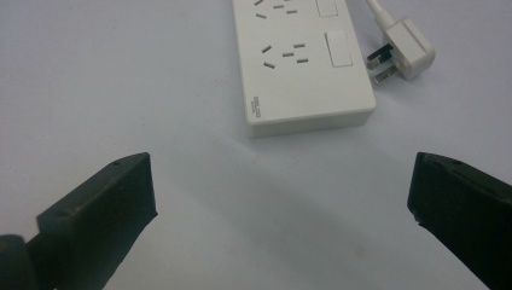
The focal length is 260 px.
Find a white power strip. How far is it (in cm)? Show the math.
Location: (308, 91)
Edge pixels: (242, 69), (360, 55)
Size in the image = sqrt((360 - 242)^2 + (69 - 55)^2) = 119 px
Physical size: about 8.2 cm
Distance = focal length * physical size / size in the image = 260 * 8.2 / 119 = 17.9 cm
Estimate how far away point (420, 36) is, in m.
0.171
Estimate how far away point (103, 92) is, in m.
0.210
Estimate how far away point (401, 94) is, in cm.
19.6
